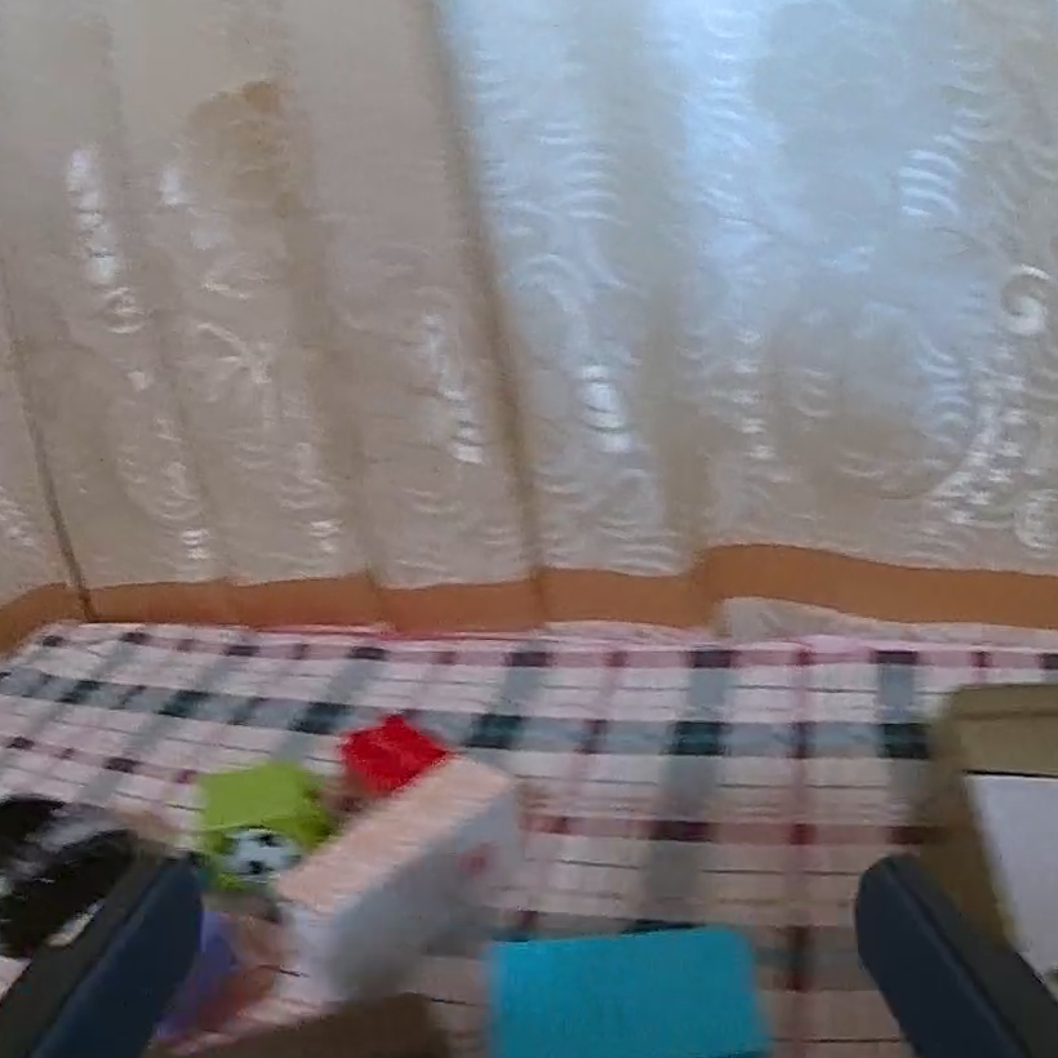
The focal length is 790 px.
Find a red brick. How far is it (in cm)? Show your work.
Position in the image: (398, 752)
Opposite edges: (347, 780), (421, 731)
Size in the image = √((421 − 347)² + (780 − 731)²) = 89 px
True size ≈ 3.4 cm
Depth = focal length × true size ÷ size in the image = 790 × 3.4 ÷ 89 = 30.2 cm
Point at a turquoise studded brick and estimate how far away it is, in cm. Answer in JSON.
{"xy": [625, 1025], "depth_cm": 16.6}
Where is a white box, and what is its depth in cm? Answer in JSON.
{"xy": [408, 881], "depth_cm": 21.3}
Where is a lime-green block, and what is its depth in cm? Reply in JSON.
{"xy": [262, 804], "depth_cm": 25.5}
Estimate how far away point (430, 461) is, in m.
0.367
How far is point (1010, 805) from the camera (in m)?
0.231
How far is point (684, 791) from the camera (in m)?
0.282
